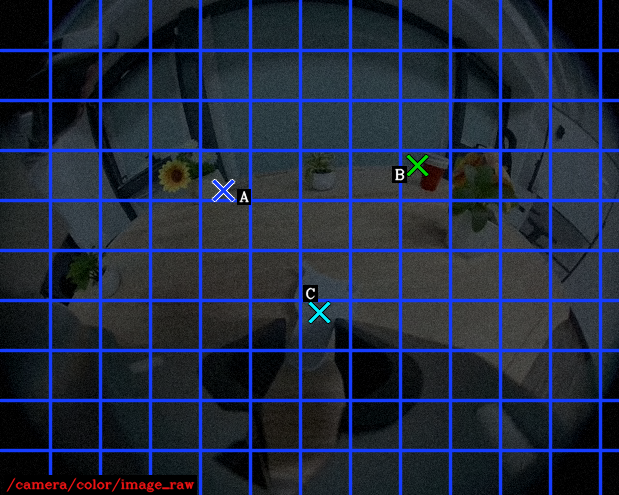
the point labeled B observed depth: 88.8 cm
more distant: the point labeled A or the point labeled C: the point labeled A
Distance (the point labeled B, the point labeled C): 133.5 cm
